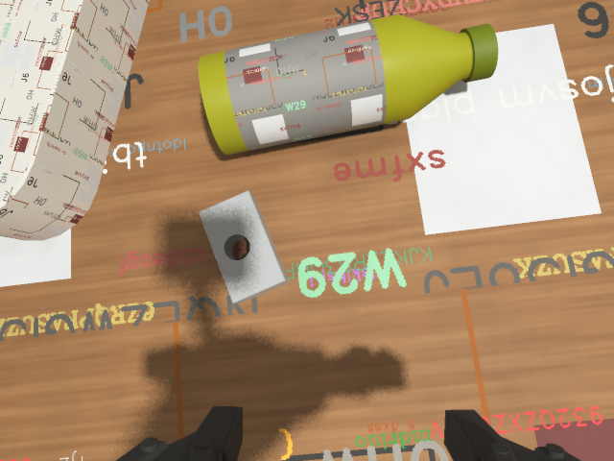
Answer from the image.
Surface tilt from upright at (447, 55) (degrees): 55
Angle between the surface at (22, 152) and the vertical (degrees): 90
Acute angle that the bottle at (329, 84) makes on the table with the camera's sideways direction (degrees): 10
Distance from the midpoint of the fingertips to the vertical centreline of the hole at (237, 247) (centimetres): 9.7
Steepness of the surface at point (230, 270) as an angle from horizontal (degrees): 0
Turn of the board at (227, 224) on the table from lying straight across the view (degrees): 67
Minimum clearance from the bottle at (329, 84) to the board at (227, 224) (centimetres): 2.4
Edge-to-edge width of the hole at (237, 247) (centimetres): 1.6
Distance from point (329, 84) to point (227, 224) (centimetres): 10.0
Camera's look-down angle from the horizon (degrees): 79
